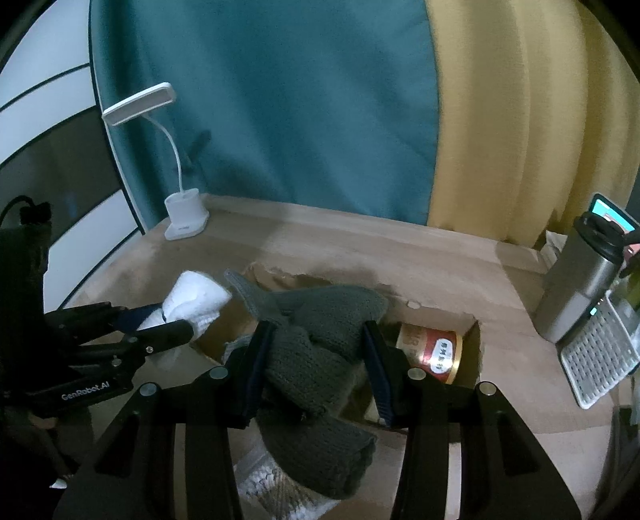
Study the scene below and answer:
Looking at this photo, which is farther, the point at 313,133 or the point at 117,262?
the point at 117,262

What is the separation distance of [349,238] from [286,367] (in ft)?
1.160

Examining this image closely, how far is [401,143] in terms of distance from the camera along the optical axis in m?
0.352

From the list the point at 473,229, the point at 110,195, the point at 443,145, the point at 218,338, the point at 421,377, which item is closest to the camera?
the point at 421,377

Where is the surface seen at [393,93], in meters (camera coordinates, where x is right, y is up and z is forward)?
(0.115, 0.254, 0.295)

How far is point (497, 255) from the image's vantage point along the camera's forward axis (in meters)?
0.353

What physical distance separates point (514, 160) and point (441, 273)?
8.64 inches

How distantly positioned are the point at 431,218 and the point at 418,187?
6.6 centimetres

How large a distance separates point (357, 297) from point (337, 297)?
11 millimetres

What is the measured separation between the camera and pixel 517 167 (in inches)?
10.45

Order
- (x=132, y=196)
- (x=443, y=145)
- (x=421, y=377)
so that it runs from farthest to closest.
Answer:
1. (x=132, y=196)
2. (x=443, y=145)
3. (x=421, y=377)

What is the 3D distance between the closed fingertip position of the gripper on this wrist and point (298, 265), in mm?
263

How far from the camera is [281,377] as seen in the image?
0.307ft

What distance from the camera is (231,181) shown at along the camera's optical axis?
564 mm

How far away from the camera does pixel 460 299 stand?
11.78 inches

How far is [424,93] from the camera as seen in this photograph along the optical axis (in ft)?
0.903

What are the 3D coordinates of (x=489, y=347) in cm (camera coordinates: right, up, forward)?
(21.1, -10.3, 23.5)

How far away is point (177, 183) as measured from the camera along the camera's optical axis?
59.5 cm

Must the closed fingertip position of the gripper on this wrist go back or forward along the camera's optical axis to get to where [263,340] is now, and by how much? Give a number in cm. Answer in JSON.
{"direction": "back", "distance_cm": 3.0}

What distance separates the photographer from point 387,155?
1.240 feet

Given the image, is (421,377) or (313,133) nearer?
(421,377)

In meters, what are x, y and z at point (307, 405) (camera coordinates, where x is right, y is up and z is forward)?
(-0.004, -0.058, 0.089)

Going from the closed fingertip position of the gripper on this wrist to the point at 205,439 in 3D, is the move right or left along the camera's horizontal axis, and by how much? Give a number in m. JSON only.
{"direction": "left", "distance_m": 0.030}

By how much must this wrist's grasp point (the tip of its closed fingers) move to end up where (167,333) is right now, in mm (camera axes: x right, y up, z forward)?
(-105, -13, 16)

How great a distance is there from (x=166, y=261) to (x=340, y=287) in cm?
42.6

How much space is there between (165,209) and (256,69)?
458 mm
